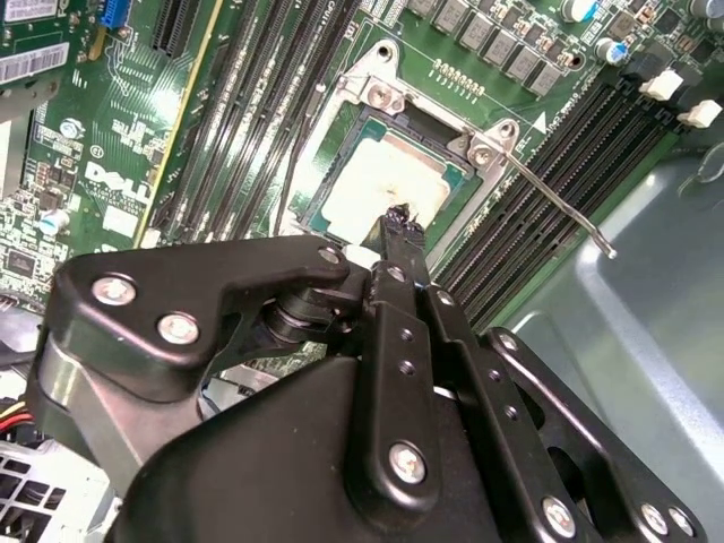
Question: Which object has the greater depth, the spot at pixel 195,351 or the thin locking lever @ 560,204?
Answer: The thin locking lever @ 560,204, by depth.

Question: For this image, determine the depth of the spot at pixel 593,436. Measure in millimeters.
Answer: It's about 98 millimeters away.

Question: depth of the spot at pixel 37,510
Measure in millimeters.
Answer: It's roughly 218 millimeters from the lens.

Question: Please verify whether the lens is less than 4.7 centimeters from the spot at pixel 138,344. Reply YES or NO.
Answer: NO

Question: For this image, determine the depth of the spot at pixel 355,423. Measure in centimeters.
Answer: Maybe 7.0 centimeters.

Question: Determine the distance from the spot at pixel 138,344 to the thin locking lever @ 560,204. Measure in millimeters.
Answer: About 174 millimeters, straight-line.

